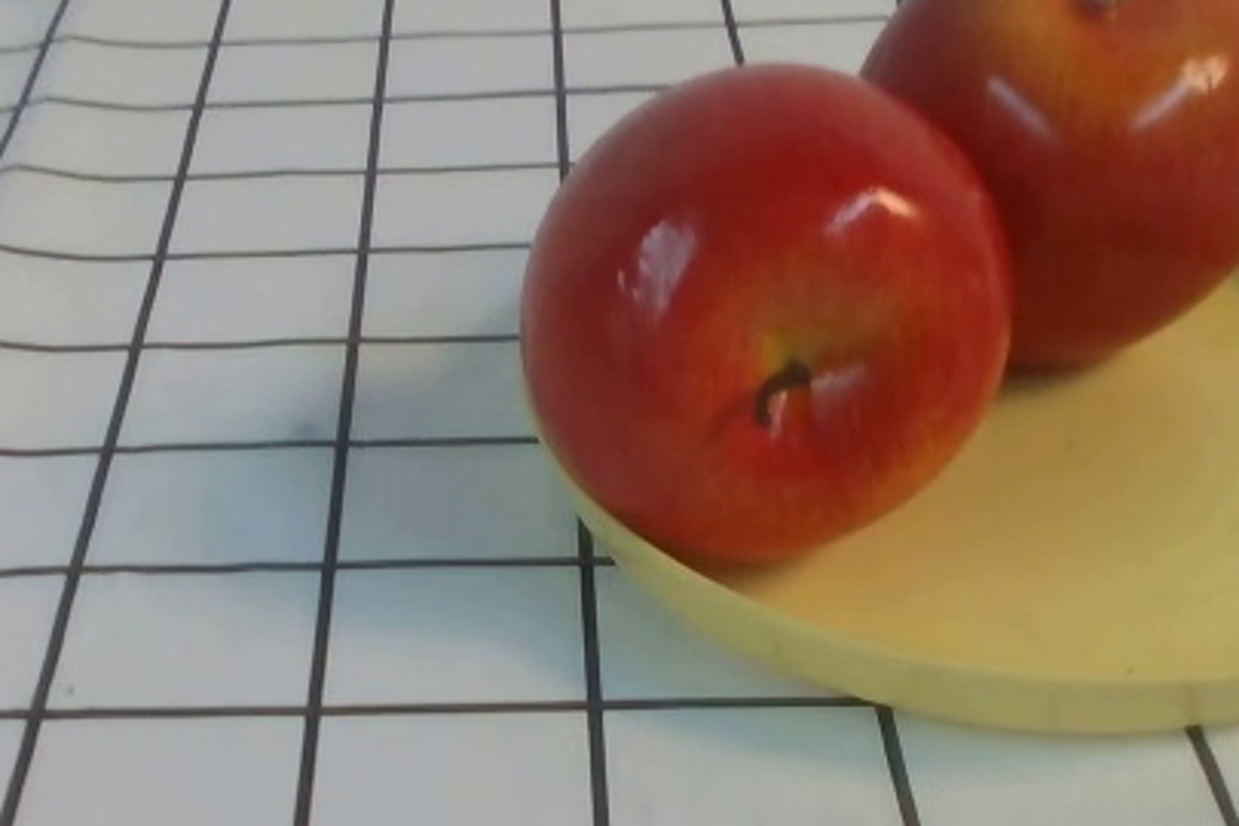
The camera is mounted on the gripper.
Q1. If you cut the picture in two and binned the half with the part of the yellow plate seen at (1173, 533), which half, left or right, did you bin?
A. left B. right
A1. B

Q2. In a left-right mirrored copy of this photo, which side shows the yellow plate seen at (1173, 533), right or left?
A. left B. right
A2. A

